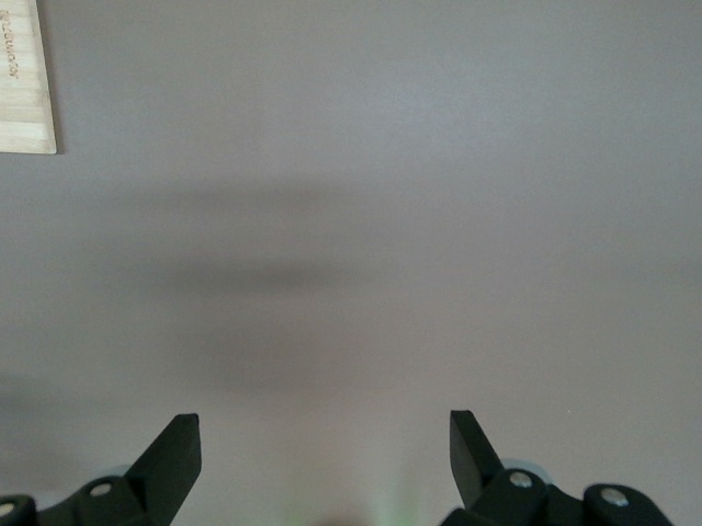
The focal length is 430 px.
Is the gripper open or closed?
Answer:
It is open.
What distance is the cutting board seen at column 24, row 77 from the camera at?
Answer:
Around 499 millimeters
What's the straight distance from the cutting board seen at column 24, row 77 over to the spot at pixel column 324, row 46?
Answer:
Around 357 millimeters
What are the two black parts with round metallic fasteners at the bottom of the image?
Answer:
They are the fingers of the gripper.
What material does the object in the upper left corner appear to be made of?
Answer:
Light-coloured wood
